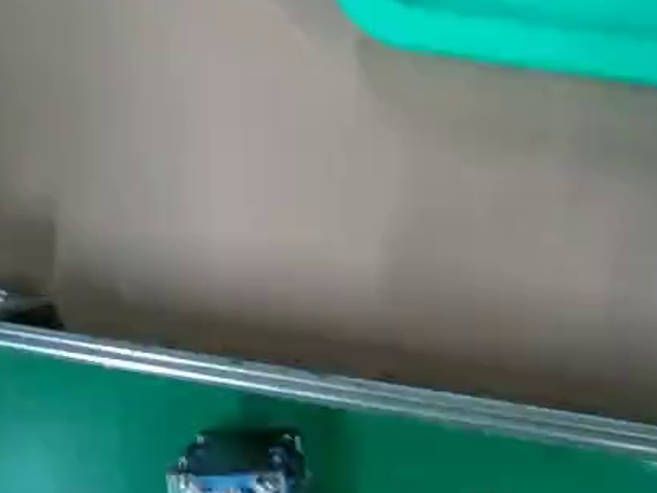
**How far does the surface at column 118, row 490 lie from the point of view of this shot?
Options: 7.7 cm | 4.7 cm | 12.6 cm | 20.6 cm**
20.6 cm

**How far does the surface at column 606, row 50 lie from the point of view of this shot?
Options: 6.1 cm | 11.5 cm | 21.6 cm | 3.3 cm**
21.6 cm

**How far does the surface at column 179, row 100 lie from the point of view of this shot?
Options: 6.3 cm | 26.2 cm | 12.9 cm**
26.2 cm

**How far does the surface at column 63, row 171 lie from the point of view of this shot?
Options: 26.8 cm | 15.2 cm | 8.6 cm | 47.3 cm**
26.8 cm

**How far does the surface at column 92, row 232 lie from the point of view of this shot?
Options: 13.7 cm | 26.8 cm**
26.8 cm

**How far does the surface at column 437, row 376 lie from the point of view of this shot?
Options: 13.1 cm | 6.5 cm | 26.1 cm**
26.1 cm

